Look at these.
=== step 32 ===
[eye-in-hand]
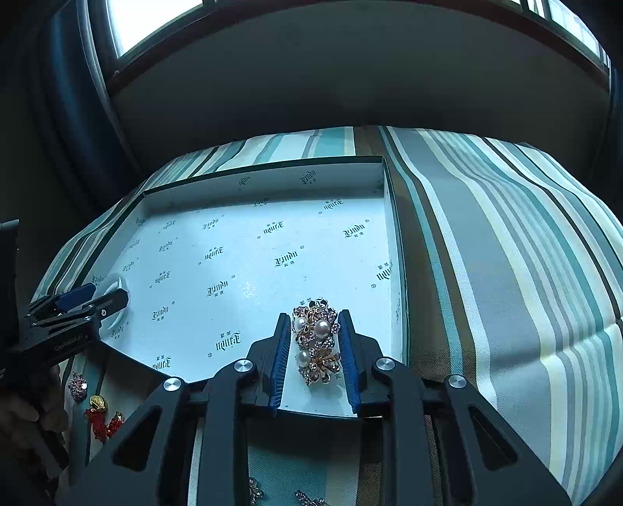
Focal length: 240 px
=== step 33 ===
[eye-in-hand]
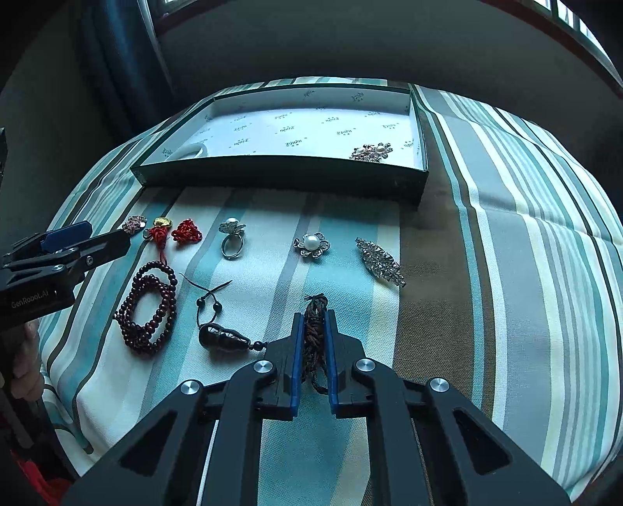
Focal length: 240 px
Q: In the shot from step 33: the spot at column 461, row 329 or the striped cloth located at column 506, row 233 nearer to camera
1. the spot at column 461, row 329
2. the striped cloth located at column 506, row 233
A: 1
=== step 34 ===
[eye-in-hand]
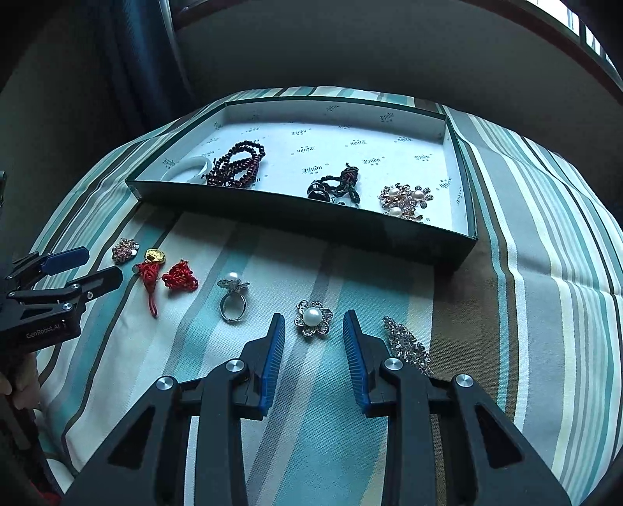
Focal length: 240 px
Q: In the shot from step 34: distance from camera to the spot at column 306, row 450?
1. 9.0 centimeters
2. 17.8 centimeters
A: 1
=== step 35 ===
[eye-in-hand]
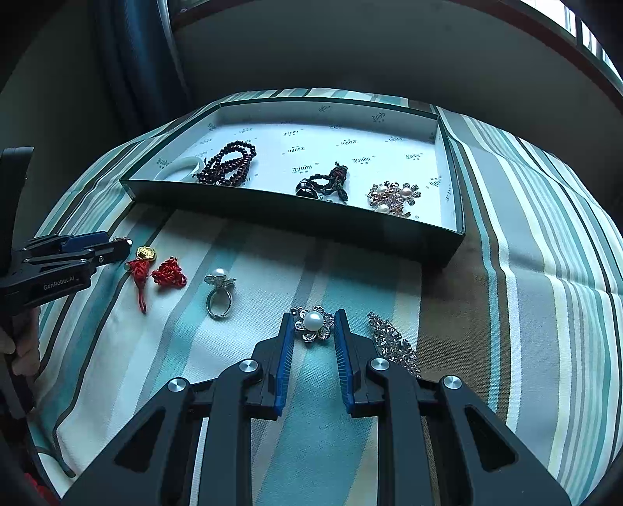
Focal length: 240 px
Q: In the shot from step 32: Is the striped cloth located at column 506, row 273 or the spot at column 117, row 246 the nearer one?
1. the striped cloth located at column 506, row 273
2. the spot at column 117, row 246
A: 1
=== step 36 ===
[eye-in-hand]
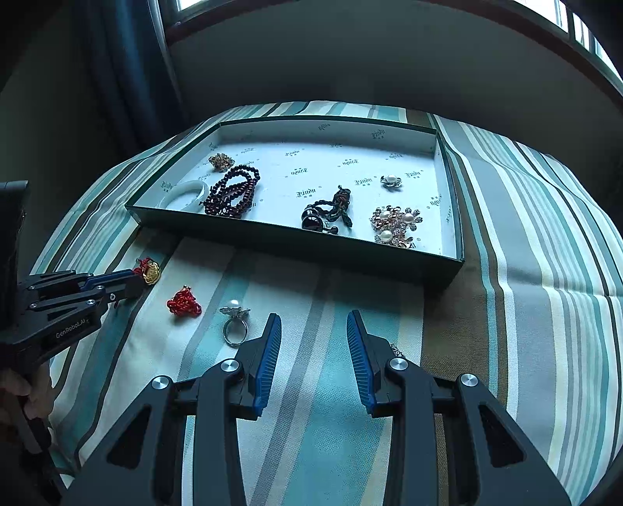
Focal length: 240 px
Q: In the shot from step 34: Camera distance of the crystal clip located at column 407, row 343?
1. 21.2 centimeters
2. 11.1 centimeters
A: 2
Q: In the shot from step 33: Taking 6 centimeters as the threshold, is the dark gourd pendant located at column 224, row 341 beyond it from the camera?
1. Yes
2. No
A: 1
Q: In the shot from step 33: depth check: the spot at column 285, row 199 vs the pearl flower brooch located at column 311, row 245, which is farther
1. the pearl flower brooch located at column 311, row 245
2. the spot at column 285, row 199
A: 2
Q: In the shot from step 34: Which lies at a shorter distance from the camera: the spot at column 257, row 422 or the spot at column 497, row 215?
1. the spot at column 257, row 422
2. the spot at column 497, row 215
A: 1
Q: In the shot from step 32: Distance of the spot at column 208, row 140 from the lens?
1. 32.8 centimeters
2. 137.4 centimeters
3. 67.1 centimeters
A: 3
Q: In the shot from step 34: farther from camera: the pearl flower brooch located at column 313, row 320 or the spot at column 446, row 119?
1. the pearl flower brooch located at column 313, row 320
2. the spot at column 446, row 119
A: 2
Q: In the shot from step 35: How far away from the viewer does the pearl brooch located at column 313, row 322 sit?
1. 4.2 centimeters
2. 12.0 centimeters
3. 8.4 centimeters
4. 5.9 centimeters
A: 2
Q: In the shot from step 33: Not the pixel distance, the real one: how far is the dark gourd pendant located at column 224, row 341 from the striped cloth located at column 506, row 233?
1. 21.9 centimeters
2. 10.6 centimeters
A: 1
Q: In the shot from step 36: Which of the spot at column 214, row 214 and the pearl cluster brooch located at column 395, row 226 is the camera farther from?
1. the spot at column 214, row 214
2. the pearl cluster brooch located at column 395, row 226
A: 1
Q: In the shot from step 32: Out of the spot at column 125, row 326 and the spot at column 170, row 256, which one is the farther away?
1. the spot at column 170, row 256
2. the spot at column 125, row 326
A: 1
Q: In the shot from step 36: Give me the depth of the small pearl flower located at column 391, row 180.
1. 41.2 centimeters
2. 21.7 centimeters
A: 2
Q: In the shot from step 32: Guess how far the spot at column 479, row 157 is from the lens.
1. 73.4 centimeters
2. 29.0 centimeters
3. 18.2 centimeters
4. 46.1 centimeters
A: 2
